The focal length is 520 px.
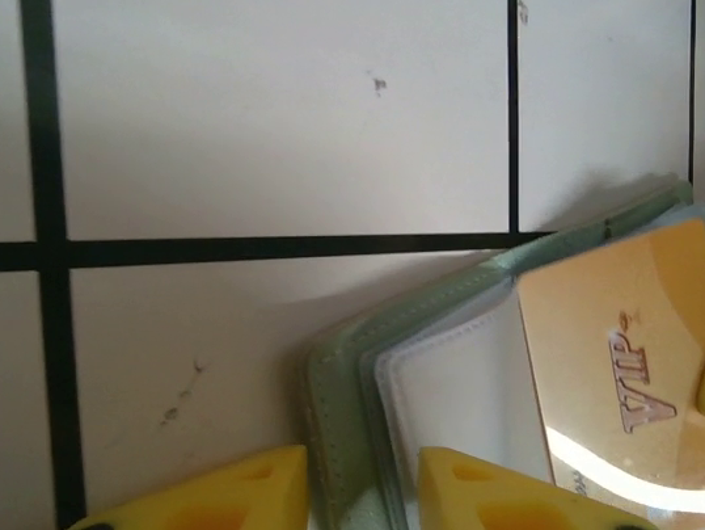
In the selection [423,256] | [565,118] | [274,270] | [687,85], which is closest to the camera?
[274,270]

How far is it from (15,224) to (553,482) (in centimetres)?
12.6

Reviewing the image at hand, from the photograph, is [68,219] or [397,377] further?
[397,377]

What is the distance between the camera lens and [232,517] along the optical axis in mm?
70

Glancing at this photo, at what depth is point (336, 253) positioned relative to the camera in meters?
0.098

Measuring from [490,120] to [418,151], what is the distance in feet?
0.082

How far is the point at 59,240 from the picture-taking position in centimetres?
7.2

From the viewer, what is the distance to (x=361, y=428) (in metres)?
0.095

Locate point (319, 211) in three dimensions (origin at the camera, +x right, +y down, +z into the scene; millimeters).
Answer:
(-6, -10, 96)

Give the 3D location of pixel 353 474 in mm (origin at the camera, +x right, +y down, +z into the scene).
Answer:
(0, 38, 94)

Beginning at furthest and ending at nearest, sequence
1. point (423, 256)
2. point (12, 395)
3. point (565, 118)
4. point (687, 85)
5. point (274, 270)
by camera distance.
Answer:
point (687, 85)
point (565, 118)
point (423, 256)
point (274, 270)
point (12, 395)

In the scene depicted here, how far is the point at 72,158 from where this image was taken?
0.073 metres

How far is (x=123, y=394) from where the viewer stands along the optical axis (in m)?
0.077

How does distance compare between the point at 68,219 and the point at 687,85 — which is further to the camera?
the point at 687,85

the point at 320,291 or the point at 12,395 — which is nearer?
the point at 12,395

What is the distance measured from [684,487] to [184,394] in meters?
0.137

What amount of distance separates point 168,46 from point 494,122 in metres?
0.076

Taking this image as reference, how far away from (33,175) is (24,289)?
0.051ft

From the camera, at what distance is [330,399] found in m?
0.092

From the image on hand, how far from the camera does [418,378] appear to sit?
0.337ft

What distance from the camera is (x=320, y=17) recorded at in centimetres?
9.6

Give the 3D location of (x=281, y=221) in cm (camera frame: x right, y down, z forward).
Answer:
(-1.3, -0.8, 9.2)

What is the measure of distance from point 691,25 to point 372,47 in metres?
0.146
